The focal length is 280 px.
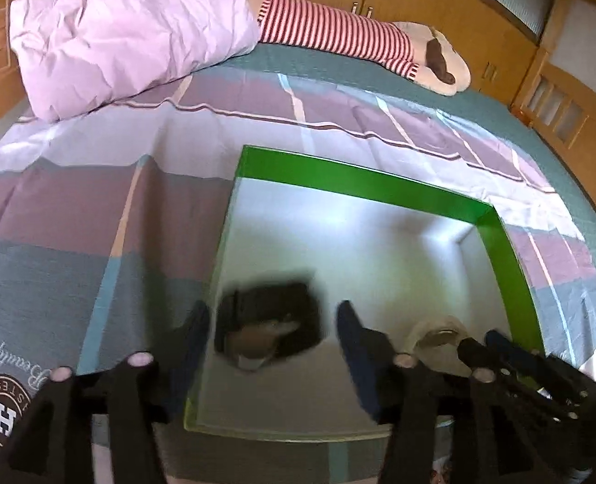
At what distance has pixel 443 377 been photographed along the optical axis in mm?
71

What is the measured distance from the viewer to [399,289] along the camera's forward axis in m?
0.257

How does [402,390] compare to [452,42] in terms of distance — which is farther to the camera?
[452,42]

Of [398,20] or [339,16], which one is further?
[398,20]

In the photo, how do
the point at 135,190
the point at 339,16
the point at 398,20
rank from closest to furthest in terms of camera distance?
the point at 135,190 < the point at 339,16 < the point at 398,20

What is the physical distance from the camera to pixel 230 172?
30.2cm

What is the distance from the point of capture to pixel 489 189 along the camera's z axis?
1.423 feet

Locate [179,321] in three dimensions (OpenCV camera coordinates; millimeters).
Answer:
(-87, 61, 194)

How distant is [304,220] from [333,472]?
8.81 inches

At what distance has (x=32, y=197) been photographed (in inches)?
8.26

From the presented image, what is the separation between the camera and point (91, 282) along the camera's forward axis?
0.188 m

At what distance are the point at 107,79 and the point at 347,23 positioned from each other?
72.1cm

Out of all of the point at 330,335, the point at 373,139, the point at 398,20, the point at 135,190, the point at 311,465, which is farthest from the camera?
the point at 398,20

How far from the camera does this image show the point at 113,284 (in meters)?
0.194

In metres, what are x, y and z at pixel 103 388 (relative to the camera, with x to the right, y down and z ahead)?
(-0.055, 0.044, 0.060)

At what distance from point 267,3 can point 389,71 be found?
0.433 metres

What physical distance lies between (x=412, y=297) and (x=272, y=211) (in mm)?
159

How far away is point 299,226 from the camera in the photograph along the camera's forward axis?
0.272 meters

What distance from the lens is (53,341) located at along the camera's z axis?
14.8cm

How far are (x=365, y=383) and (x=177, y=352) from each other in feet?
0.195

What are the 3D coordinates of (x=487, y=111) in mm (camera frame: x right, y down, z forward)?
(761, -498, 847)

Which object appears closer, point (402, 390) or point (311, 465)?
point (402, 390)

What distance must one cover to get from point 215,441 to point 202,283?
0.406 feet
